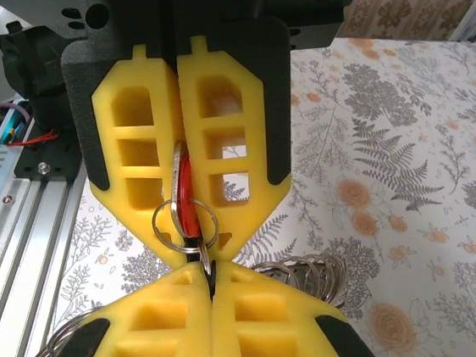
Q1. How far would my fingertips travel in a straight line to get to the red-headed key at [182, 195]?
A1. Around 28 mm, I'd say.

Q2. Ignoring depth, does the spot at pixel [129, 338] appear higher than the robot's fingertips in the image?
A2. No.

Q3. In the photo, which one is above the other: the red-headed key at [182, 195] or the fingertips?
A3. The red-headed key at [182, 195] appears above the fingertips in the photo.

